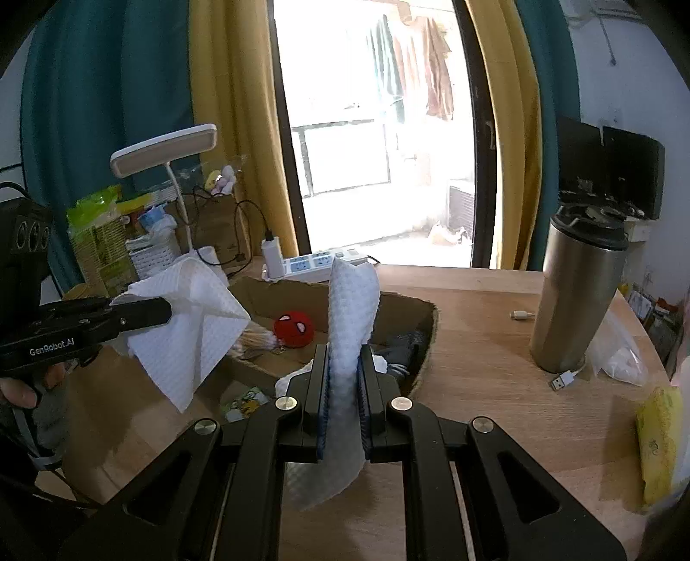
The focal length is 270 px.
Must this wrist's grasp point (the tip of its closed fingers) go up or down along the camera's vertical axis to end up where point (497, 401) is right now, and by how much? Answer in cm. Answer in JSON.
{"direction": "down", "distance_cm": 7.8}

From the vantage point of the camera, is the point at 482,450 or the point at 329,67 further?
the point at 329,67

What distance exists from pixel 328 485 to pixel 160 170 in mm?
790

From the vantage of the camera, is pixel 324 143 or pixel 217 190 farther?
pixel 324 143

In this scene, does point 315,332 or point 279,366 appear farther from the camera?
point 315,332

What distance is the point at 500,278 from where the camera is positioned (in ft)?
1.253

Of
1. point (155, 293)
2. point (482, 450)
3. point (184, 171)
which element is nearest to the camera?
point (482, 450)

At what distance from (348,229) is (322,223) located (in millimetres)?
224

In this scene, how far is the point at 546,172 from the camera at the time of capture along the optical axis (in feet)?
2.159

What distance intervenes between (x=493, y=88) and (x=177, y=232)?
96.4 cm

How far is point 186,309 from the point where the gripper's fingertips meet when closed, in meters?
0.117

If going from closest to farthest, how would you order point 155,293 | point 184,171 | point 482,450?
point 482,450
point 155,293
point 184,171

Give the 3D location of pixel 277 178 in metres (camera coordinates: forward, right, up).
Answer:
(0.571, -0.147, 0.240)

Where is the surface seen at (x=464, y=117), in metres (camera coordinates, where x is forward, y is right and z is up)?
(1.177, 0.704, 0.937)

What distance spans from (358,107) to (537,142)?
1.142 meters

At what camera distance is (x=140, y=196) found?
1.288ft

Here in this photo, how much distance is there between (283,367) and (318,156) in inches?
72.76

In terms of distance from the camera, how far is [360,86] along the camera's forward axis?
51.30 inches

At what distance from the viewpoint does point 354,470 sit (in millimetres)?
89

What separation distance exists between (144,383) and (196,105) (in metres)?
0.600

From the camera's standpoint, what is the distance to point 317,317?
32.5 centimetres

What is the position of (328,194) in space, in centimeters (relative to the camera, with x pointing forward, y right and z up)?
(205.8, -9.9, 70.2)

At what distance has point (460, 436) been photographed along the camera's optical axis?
0.207ft

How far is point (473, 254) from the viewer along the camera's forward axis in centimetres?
118.6

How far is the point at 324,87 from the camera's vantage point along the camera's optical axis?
136.3 centimetres

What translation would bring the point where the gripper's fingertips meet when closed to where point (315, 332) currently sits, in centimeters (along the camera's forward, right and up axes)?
(20.7, -3.3, -2.7)

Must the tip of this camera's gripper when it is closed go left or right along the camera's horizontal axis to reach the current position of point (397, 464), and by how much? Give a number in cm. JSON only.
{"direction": "right", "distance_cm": 4.5}
